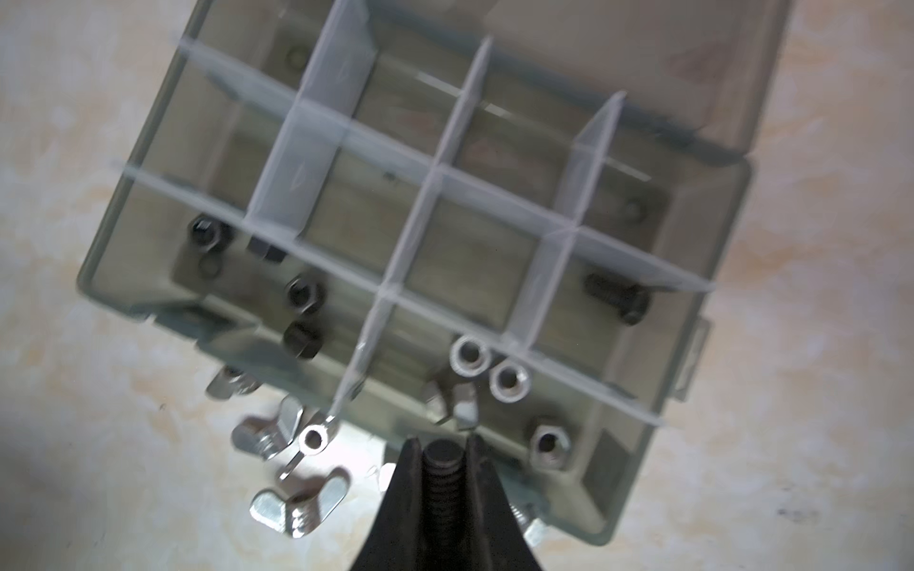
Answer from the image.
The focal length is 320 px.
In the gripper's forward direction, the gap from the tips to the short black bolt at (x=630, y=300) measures 0.100 metres.
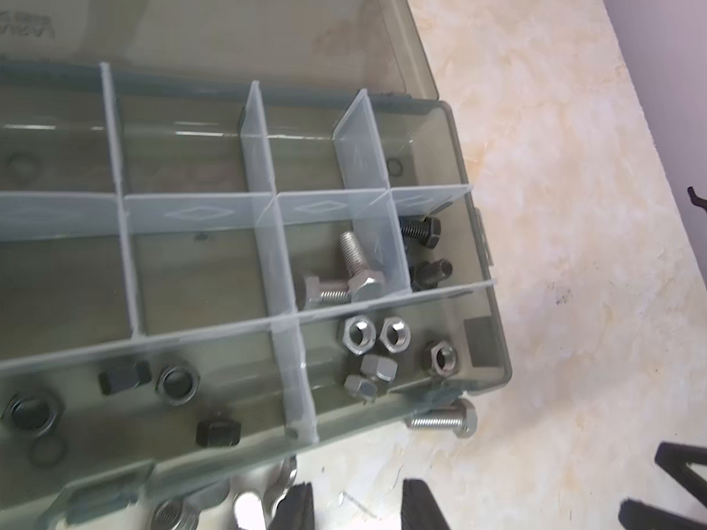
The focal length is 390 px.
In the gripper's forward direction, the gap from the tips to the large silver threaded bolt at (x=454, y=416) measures 0.149 metres.
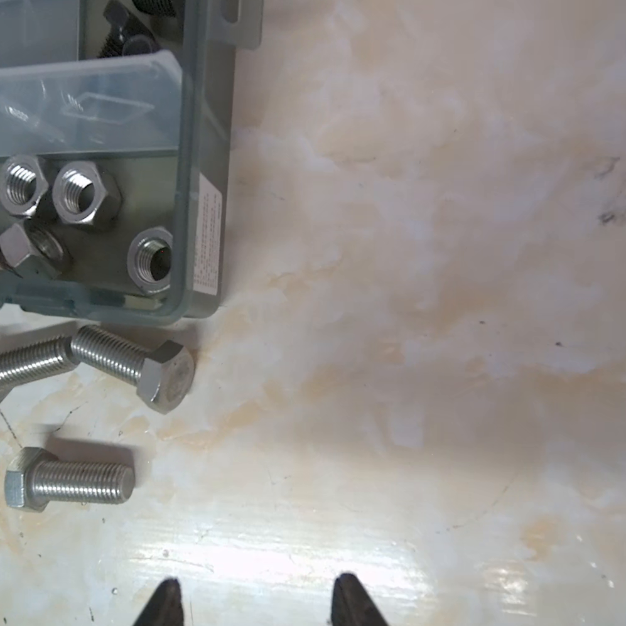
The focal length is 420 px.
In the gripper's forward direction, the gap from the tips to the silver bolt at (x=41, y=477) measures 0.079 metres.
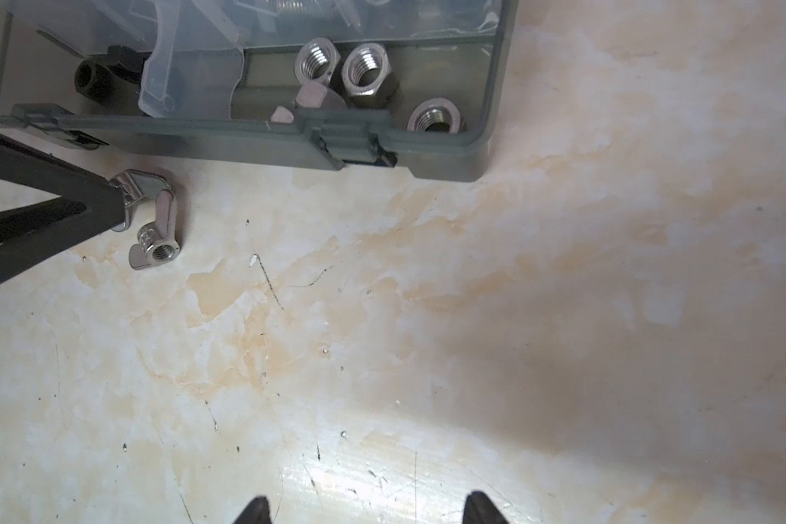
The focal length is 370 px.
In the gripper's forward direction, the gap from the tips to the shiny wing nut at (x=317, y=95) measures 0.129 metres.
